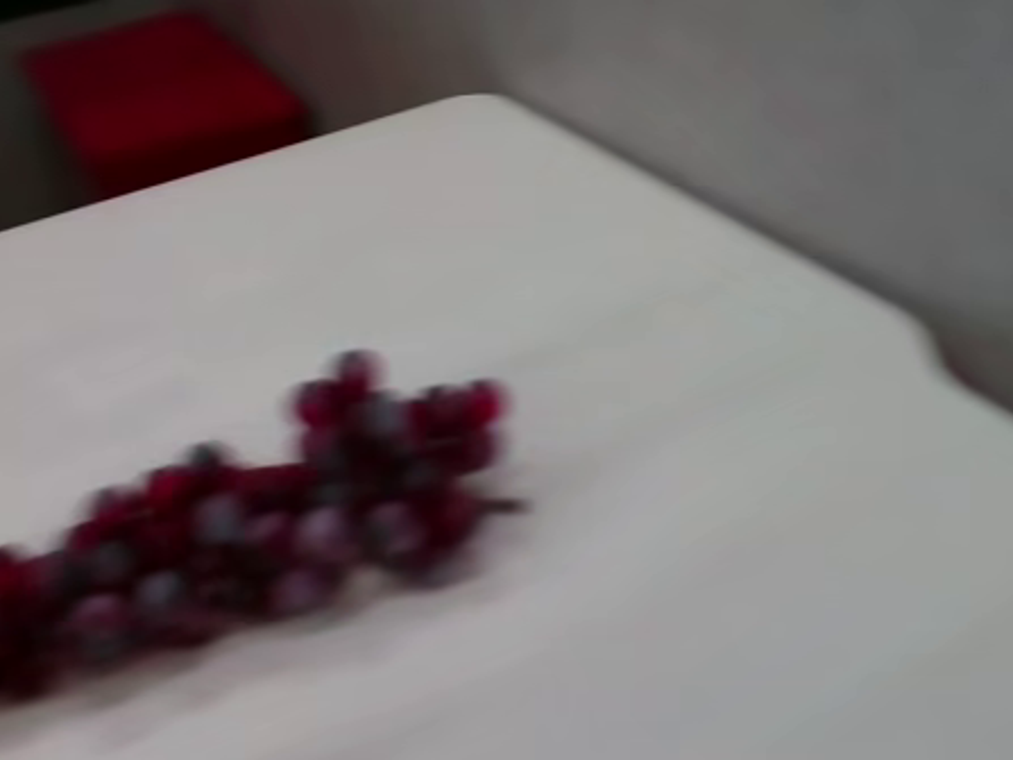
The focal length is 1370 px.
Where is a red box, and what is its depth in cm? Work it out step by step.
Pixel: (159, 91)
Opposite edges: (52, 129), (263, 66)
Apparent size = sqrt((263 - 52)**2 + (129 - 66)**2) = 220 px
Physical size ~ 19.4 cm
Distance from the camera = focal length * physical size / apparent size = 1370 * 19.4 / 220 = 120.8 cm
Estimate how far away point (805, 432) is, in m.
0.55
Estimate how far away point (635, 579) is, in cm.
48.6
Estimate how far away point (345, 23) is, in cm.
107.9
